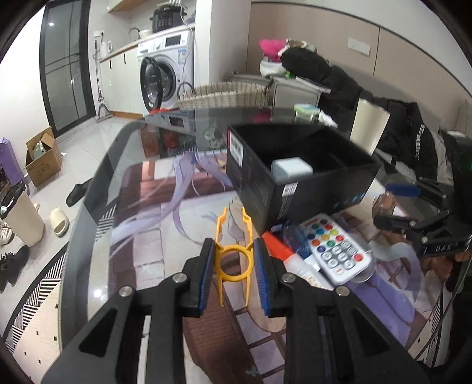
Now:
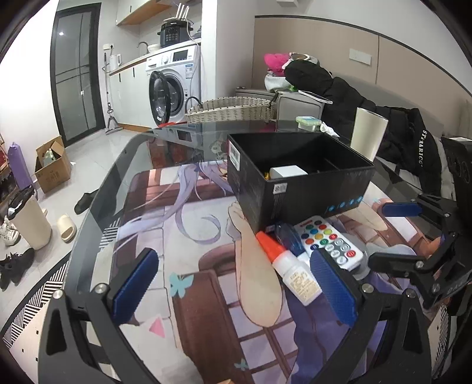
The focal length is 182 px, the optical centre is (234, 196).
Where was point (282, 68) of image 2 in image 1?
[278, 55]
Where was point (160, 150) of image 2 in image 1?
[152, 136]
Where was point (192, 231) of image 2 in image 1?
[192, 231]
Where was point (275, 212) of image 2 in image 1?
[282, 212]
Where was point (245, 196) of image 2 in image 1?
[249, 193]
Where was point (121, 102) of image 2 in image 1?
[111, 88]
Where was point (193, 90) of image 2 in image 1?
[186, 75]
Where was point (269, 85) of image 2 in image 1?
[264, 71]
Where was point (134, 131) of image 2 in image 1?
[125, 117]
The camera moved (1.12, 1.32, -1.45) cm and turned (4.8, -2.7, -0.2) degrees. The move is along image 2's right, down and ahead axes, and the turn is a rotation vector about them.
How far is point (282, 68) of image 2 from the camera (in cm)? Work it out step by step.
In image 1: (278, 55)
Lens distortion: too large to triangulate
Depth by eye: about 91.3 cm
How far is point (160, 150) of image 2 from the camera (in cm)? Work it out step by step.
In image 1: (152, 136)
Lens distortion: too large to triangulate
Depth by eye: about 37.4 cm
